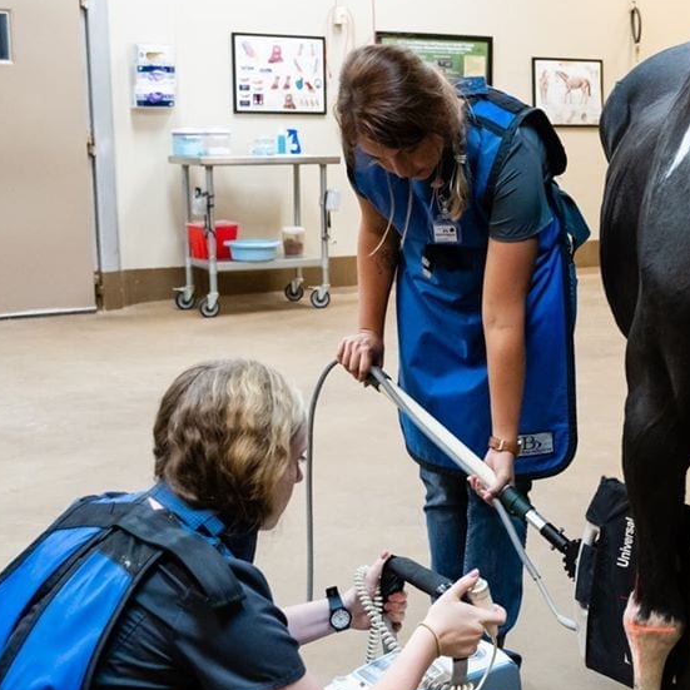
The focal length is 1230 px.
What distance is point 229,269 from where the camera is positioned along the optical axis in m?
7.49

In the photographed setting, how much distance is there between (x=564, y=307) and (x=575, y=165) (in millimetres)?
7233

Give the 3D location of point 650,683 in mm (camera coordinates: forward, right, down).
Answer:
(2001, 505, 559)

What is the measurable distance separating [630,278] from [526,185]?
561 mm

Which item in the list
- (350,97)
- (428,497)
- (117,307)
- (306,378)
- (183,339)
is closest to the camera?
(350,97)

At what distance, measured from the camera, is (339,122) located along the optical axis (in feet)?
6.75

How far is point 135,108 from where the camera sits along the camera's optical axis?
765 cm

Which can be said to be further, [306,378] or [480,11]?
[480,11]

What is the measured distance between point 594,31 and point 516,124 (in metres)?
7.46

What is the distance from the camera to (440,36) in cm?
854

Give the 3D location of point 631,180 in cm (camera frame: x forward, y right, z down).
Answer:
(256, 60, -34)

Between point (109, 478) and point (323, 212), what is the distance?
12.8ft

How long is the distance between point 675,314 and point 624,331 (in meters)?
1.00

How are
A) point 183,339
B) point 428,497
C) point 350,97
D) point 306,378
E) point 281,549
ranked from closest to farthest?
point 350,97
point 428,497
point 281,549
point 306,378
point 183,339

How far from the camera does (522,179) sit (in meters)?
2.09

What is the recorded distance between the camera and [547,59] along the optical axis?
8.99 m

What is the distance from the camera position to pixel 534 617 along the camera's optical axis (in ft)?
9.54

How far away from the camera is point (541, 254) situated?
224 centimetres

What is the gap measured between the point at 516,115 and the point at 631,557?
2.61ft

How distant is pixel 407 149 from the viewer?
2044 mm

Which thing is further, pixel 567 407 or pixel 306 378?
pixel 306 378

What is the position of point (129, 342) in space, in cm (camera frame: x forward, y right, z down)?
(651, -112, -1)

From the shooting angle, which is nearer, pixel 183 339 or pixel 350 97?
pixel 350 97
